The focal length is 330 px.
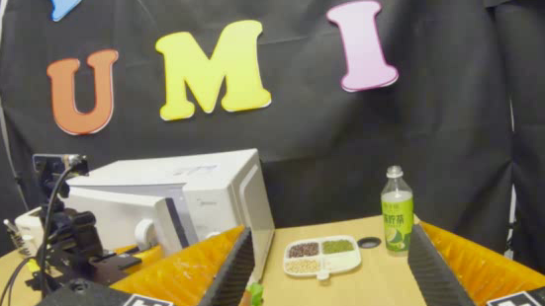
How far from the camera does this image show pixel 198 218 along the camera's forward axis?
1.743ft

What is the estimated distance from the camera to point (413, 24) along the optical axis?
75.8 cm

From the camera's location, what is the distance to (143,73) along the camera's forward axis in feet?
2.94

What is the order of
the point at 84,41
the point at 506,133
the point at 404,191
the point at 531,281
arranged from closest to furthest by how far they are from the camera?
1. the point at 531,281
2. the point at 404,191
3. the point at 506,133
4. the point at 84,41

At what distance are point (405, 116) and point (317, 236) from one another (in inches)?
17.23

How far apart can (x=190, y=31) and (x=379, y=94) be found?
604mm

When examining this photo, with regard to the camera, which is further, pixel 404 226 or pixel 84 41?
pixel 84 41

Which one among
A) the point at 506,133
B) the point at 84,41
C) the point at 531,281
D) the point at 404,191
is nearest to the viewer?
the point at 531,281

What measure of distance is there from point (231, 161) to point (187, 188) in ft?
0.61

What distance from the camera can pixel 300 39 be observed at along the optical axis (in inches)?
33.01

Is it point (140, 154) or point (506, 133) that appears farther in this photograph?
point (140, 154)

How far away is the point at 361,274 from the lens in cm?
54.5

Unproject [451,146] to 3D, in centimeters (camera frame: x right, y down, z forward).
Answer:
(50.1, -0.6, 79.2)

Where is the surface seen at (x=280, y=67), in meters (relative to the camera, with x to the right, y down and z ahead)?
(0.019, -0.271, 0.861)

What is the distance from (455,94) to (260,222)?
2.111 feet

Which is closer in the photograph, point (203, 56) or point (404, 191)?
point (404, 191)

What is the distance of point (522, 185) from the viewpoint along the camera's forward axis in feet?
2.31

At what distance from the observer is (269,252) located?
0.71 meters

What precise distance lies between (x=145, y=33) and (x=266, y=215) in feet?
2.38

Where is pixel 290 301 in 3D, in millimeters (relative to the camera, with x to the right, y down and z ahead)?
(21, 302, 502)

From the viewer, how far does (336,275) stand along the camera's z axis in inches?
22.07

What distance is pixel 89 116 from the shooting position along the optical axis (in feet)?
3.02

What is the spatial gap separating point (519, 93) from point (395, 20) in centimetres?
42.8
